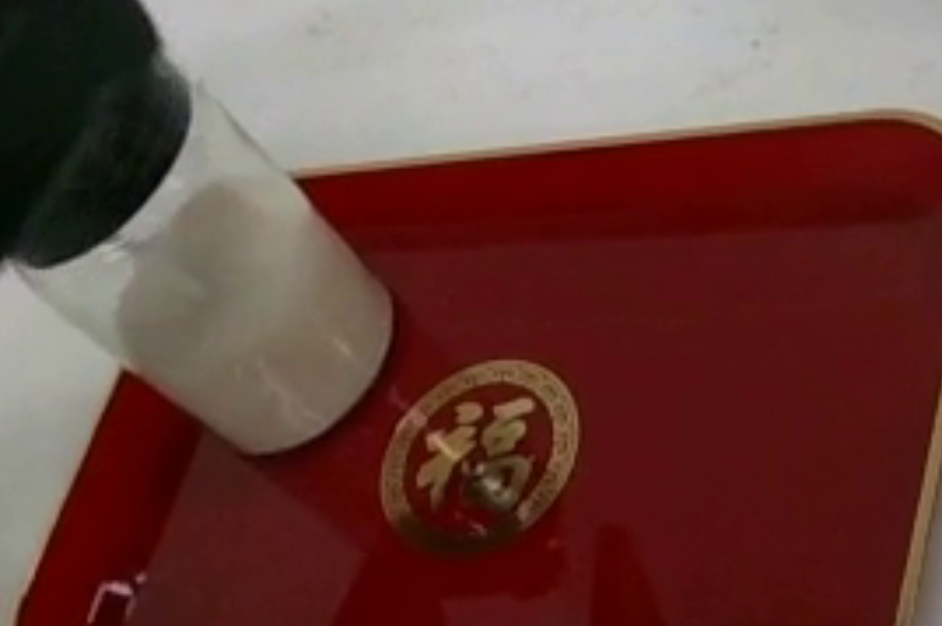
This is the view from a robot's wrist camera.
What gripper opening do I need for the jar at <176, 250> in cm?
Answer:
Around 6.2cm, I'd say.
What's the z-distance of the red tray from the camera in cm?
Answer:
31.4cm, roughly.
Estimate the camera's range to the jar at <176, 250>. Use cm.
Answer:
Looks like 31.7cm.
